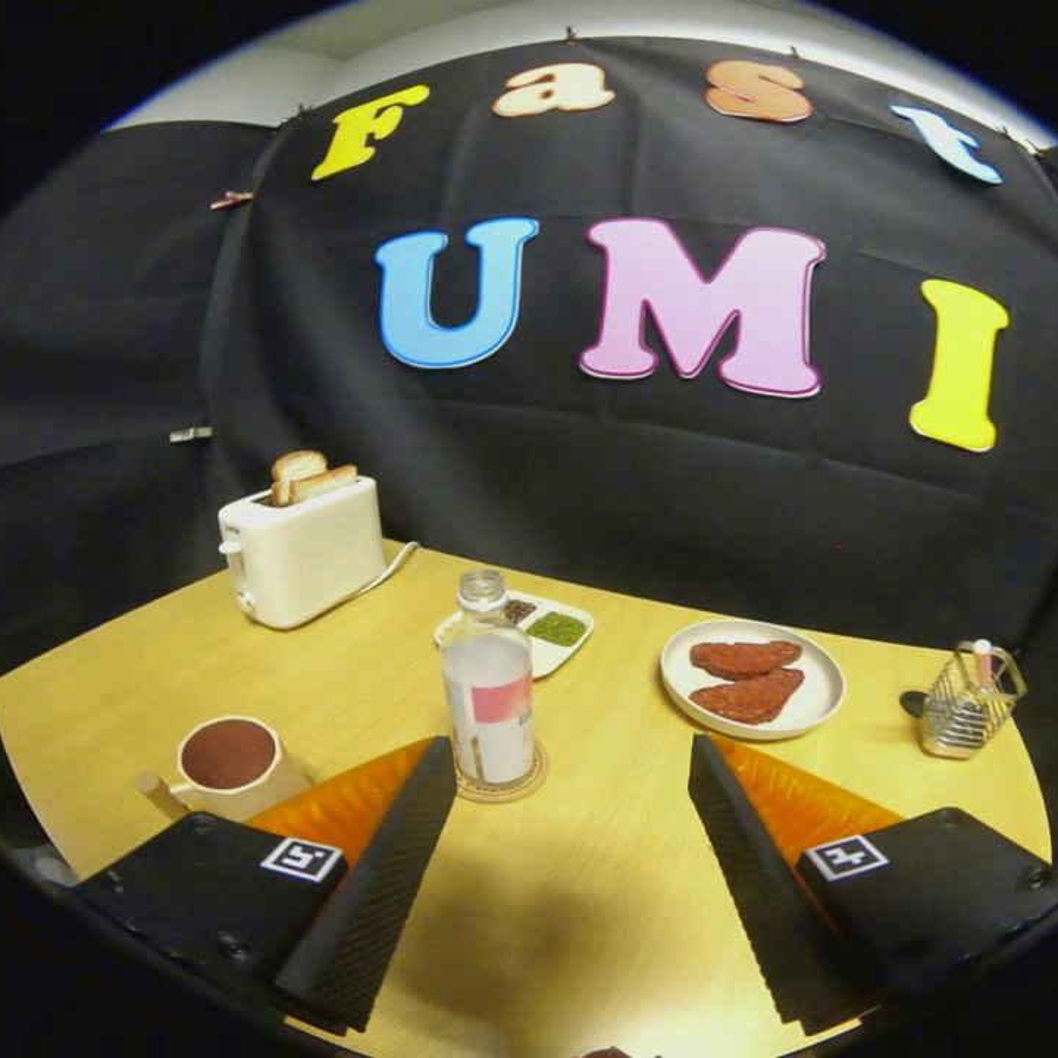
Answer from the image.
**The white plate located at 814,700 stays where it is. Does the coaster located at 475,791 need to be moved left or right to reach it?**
right

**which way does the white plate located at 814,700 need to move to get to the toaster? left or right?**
left

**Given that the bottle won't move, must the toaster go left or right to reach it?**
right

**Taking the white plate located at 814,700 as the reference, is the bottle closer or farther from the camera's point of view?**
closer

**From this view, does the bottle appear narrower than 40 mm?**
no

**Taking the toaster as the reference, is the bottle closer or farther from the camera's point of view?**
closer

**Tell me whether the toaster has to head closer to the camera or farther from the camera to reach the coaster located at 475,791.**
closer

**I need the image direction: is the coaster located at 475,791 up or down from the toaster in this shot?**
down

